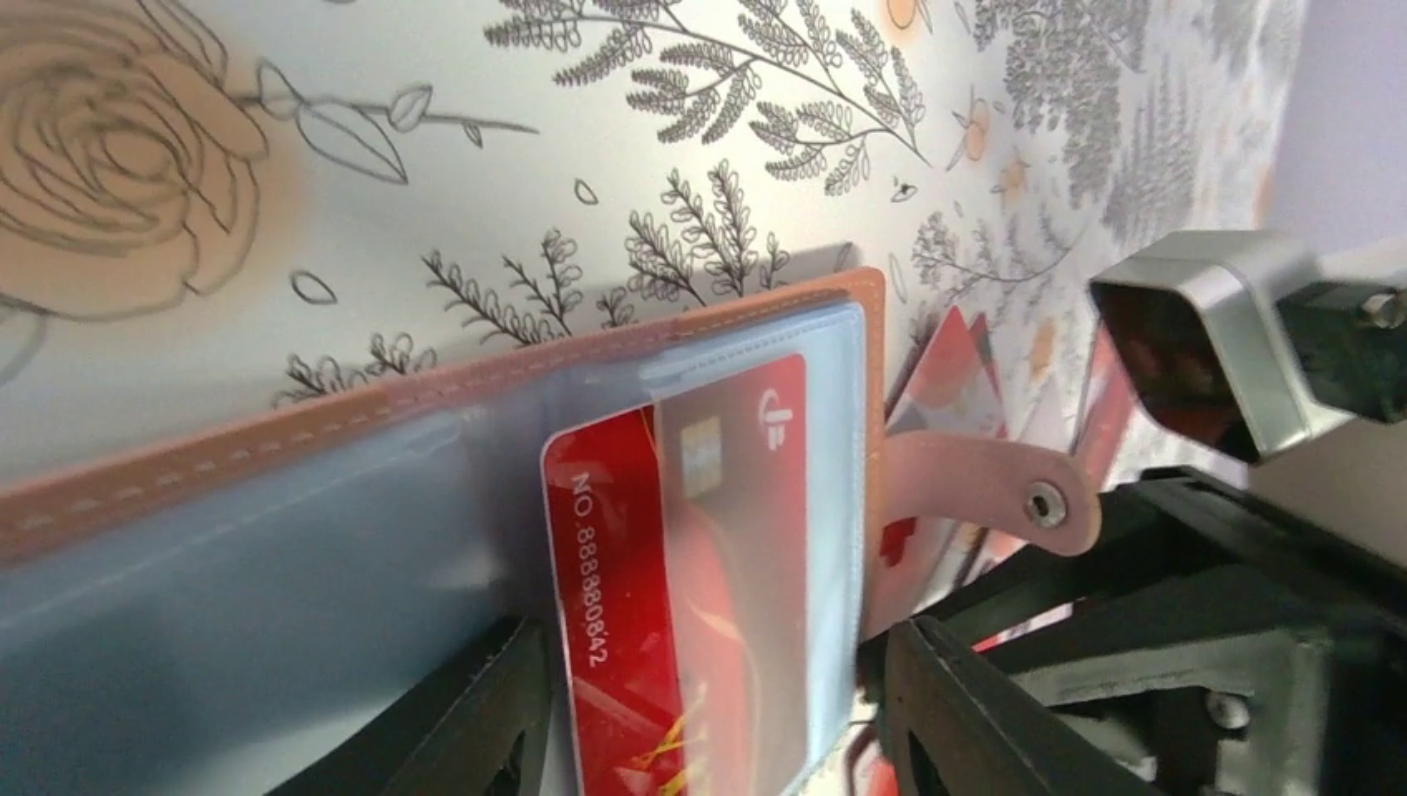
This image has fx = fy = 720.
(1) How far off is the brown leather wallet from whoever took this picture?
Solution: The camera is 0.071 m from the brown leather wallet.
